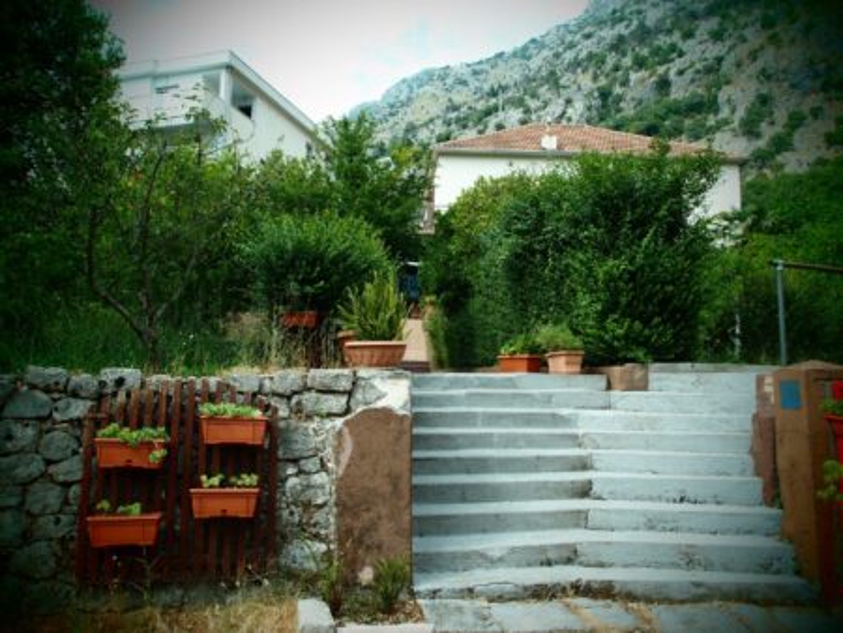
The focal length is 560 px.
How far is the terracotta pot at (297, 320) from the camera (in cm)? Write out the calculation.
Endpoints: (281, 319), (318, 319)
Physical size ≈ 39.7 cm
Size in the image = 318 - 281 = 37 px
Distance = focal length × physical size / size in the image = 560 × 39.7 / 37 = 600.9 cm
